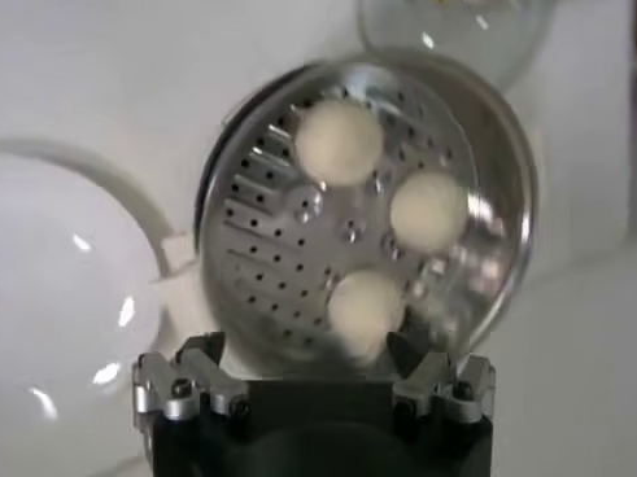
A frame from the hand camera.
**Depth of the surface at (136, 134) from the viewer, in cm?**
The camera is 46.3 centimeters from the surface at (136, 134).

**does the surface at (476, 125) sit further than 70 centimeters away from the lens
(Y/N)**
N.

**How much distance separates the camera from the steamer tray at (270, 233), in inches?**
15.6 inches or so.

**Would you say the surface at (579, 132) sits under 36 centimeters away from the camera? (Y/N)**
N.

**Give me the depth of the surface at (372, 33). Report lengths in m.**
0.522 meters from the camera.

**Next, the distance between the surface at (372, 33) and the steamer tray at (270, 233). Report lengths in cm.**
It comes to 29.8 centimeters.

